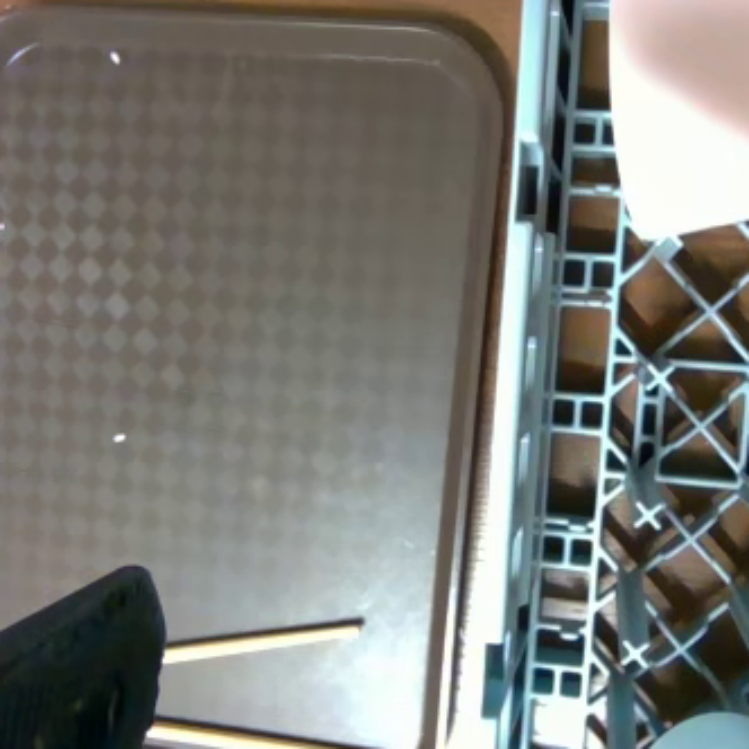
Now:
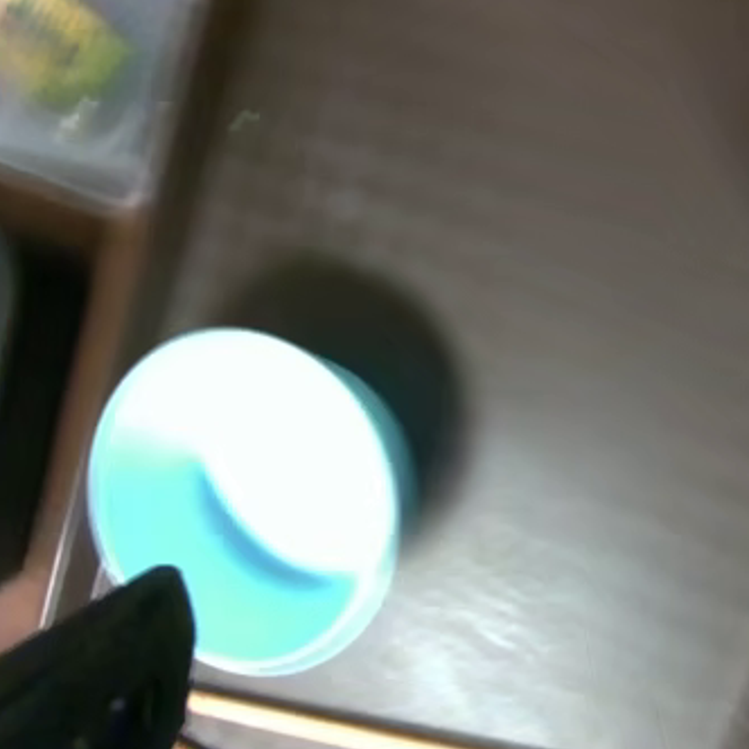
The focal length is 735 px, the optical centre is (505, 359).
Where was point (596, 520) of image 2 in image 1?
[311, 447]
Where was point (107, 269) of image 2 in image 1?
out of view
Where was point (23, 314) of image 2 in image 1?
out of view
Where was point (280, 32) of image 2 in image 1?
[11, 161]
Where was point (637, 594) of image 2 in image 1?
[351, 491]
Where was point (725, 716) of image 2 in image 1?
[428, 556]
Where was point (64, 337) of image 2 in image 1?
out of view
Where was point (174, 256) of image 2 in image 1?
out of view
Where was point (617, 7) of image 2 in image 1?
[237, 99]
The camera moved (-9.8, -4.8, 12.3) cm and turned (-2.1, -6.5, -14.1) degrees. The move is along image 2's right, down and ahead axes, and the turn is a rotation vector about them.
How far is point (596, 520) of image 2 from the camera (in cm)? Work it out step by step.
Same point in image 1: (311, 447)
Lens distortion: small
With the camera's turn undone = (311, 447) rotated by (2.1, 6.5, 14.1) degrees = (386, 380)
Parallax in x = 386 - 596 = -210 px
Pixels from centre = 386 - 505 = -119 px
Depth = (focal length × move right - pixels from centre × move ahead) / parallax = (735 × (-9.8) - (-119) × 12.3) / (-210) = (-7203 - (-1463.7)) / (-210) = -5739.3 / (-210) = 27.3 cm
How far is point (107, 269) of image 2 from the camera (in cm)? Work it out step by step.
Same point in image 1: out of view, so can't triangulate
Depth ≈ 32.0 cm
